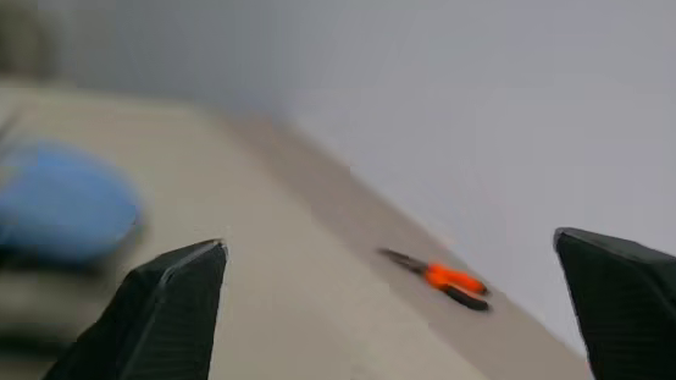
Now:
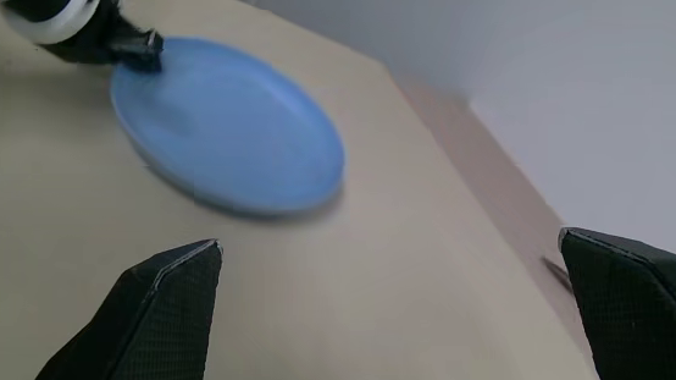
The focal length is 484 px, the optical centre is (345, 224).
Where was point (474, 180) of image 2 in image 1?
[308, 198]
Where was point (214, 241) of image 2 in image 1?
on the gripper
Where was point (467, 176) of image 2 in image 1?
[302, 196]
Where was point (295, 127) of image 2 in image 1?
[112, 203]
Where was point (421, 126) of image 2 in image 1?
[249, 162]
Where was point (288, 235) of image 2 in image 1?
hidden
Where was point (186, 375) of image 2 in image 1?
on the gripper
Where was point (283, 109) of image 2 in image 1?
[96, 189]
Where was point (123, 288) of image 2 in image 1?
on the gripper
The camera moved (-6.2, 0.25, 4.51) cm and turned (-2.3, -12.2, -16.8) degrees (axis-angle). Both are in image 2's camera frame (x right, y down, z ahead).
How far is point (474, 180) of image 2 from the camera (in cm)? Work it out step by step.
Same point in image 1: (308, 198)
Lens distortion: small
Corrected for the turn = (308, 198) rotated by (2.3, 12.2, 16.8) degrees = (422, 184)
Disparity in x = 422 - 474 = -52 px
Pixels from centre = 422 - 345 = 77 px
Depth = (focal length · move right - pixels from centre · move ahead) / disparity = (484 · (-6.2) - 77 · 4.51) / (-52) = (-3000.8 - 347.27) / (-52) = -3348.07 / (-52) = 64.4 cm
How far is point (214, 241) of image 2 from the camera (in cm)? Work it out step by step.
Same point in image 1: it moves with the camera, so can't triangulate
Depth ≈ 10.0 cm
